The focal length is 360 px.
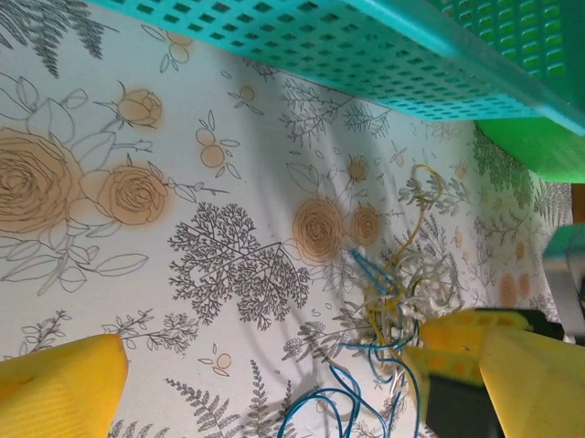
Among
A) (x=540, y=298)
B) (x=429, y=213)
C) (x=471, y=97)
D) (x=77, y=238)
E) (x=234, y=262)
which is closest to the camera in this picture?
(x=77, y=238)

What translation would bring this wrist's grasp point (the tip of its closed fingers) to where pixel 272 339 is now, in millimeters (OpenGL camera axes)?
(-14, -31, -99)

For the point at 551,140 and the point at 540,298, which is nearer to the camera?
the point at 551,140

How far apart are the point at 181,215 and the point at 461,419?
168 millimetres

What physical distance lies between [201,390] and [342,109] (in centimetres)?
18.6

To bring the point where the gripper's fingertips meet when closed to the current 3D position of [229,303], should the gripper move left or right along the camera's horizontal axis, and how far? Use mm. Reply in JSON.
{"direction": "left", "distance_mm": 35}

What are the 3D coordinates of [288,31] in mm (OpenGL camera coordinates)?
(-3, 79, -148)

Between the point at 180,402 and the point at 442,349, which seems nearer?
the point at 180,402

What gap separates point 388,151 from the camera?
26.3 centimetres

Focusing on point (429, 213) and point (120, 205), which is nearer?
point (120, 205)

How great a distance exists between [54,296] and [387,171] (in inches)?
8.37

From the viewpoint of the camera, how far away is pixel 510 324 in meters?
0.202

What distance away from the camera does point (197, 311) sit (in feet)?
0.554

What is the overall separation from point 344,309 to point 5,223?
6.94 inches

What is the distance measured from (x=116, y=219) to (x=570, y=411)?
15.7cm

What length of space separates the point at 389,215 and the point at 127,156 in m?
0.178

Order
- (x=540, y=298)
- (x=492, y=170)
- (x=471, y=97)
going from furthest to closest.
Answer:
1. (x=540, y=298)
2. (x=492, y=170)
3. (x=471, y=97)

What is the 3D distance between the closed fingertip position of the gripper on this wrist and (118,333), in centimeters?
9.4

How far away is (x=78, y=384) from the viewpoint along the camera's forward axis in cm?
7.7

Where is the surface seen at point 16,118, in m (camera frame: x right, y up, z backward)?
(-0.105, 0.038, -0.133)

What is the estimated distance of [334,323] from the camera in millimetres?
219

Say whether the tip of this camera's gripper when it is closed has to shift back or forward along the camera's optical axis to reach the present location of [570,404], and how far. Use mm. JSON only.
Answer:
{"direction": "back", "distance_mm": 29}

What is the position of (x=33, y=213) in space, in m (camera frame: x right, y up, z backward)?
(-0.099, 0.002, -0.134)

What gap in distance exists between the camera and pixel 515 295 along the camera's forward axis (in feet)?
1.222

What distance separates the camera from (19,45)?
13.5 centimetres

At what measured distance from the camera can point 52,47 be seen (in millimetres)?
141

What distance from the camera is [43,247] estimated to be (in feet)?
0.442
